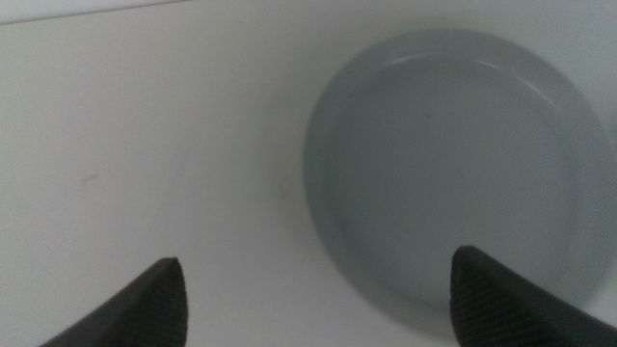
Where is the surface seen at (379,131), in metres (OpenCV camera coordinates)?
(0.041, -0.027, 0.270)

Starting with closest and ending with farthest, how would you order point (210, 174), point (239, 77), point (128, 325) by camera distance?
point (128, 325)
point (210, 174)
point (239, 77)

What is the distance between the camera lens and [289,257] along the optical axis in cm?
24.1

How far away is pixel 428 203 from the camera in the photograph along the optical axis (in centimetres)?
25.6

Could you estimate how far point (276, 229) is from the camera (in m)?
0.246

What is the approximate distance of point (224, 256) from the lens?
0.240m

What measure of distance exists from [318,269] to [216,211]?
6.6 cm

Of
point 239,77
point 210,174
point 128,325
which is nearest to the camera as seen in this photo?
point 128,325

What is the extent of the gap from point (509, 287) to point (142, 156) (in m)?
0.220

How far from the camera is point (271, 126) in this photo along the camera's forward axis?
0.267m

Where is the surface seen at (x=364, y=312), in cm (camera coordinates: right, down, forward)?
(2.8, 7.3, 23.4)

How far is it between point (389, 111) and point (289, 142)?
67 mm

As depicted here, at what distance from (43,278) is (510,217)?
260 mm

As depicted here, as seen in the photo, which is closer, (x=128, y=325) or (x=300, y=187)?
(x=128, y=325)

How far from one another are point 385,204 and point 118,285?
6.00 inches

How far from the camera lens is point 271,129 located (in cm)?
26.6

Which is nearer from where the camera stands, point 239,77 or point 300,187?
point 300,187

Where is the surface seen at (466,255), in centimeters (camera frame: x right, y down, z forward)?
(3.8, 2.0, 10.8)

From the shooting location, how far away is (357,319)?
0.232 m

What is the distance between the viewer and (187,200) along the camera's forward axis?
249 millimetres

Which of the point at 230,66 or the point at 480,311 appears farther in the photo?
the point at 230,66

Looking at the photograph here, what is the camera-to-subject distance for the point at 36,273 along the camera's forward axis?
0.761 feet

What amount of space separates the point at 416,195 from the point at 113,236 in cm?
17.3
